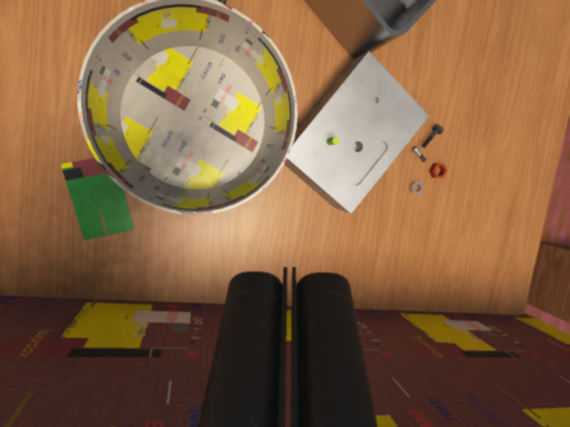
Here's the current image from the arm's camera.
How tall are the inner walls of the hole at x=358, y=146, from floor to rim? 1.8cm
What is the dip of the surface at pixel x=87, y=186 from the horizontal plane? 0°
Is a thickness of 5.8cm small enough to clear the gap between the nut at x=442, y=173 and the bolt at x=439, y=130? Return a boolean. false
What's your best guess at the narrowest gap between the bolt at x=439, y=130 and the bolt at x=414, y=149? 0.4cm
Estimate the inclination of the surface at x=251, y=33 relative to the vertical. 3°
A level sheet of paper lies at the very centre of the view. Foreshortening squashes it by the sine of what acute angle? 74°
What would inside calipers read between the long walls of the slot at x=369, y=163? 1.4cm
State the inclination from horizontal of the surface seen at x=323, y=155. 0°
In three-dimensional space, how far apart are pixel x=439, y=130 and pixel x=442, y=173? 5.7cm
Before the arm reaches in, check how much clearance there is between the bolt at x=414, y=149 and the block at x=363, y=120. 3.3cm
